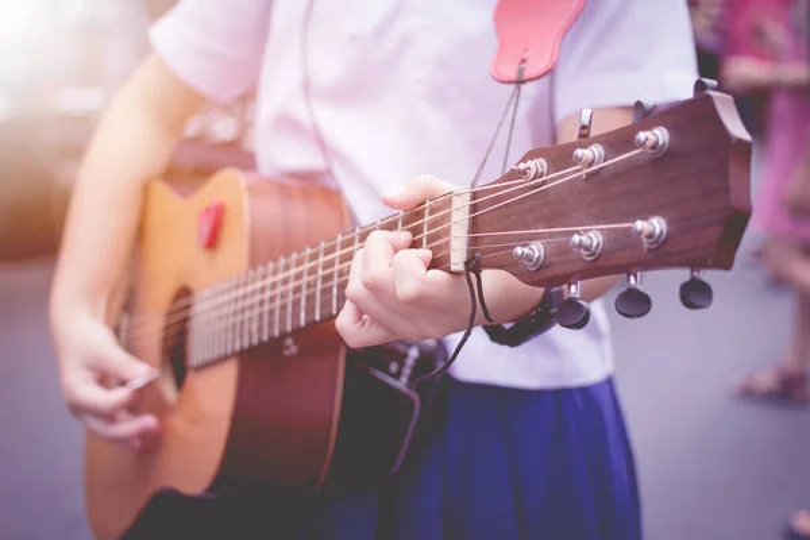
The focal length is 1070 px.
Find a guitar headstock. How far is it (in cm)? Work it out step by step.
Pixel: (623, 199)
Opposite edges: (469, 245), (749, 161)
Span in pixels = sqrt((749 - 469)^2 + (245 - 161)^2) = 292 px
Actual span: about 14.5 cm
Distance from the camera = focal length * actual span / span in pixels = 1070 * 14.5 / 292 = 53.1 cm
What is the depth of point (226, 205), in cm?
79.2
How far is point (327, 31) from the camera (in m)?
0.741
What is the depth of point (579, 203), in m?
0.551
